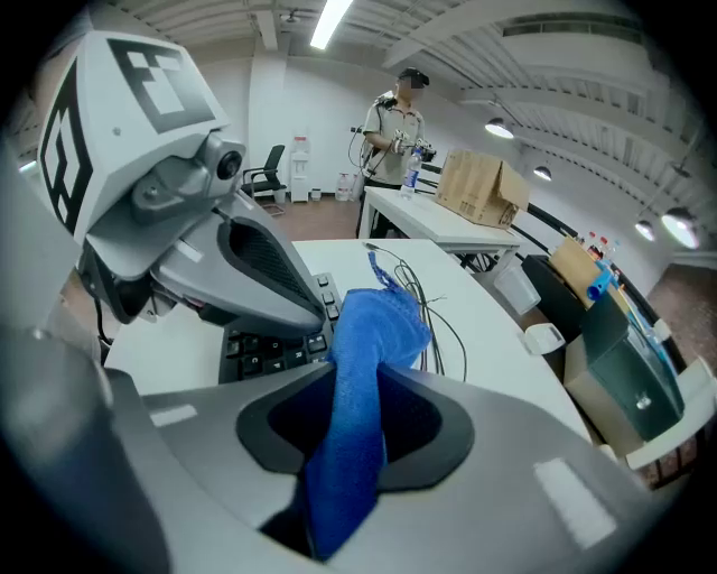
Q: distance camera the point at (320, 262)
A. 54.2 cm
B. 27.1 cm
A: B
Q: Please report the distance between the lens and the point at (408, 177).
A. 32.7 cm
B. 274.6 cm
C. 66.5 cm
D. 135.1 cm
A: C
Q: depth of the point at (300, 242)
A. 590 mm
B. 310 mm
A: B
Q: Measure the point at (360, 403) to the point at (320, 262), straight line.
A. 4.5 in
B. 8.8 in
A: B
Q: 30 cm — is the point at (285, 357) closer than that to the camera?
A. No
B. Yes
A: B
